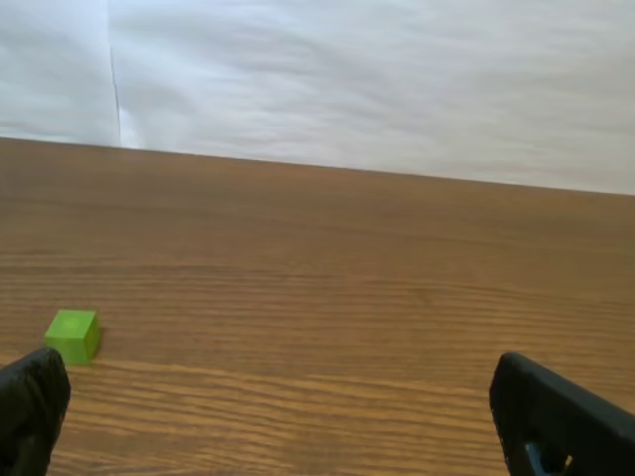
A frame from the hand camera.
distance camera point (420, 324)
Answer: 38.2 centimeters
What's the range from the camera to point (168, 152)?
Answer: 61.9 centimeters
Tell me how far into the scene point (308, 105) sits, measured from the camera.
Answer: 59.6 centimeters
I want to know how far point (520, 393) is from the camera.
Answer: 9.1 centimeters
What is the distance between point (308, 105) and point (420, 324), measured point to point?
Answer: 34.9 centimeters
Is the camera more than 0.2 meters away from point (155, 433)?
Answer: Yes
